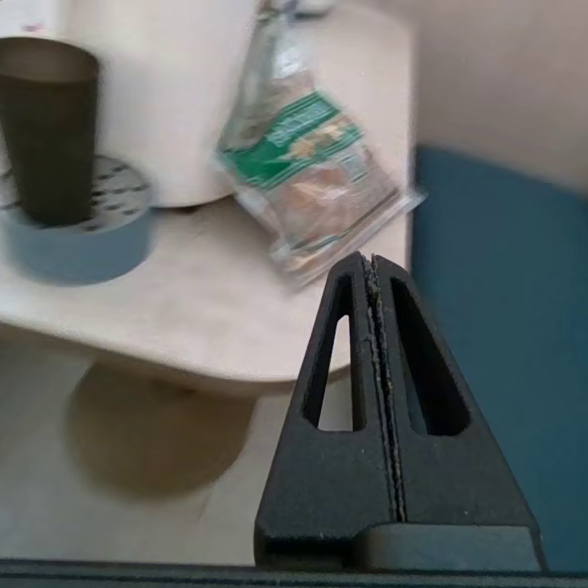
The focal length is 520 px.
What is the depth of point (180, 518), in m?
0.95
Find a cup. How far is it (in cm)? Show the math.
Pixel: (27, 107)
Endpoints: (34, 37), (78, 223)
Apparent size = sqrt((78 - 34)**2 + (223 - 37)**2) = 191 px
Actual size ~ 12.8 cm
Depth = focal length * actual size / apparent size = 520 * 12.8 / 191 = 34.8 cm
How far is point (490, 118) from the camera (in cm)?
131.6
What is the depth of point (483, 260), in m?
1.06
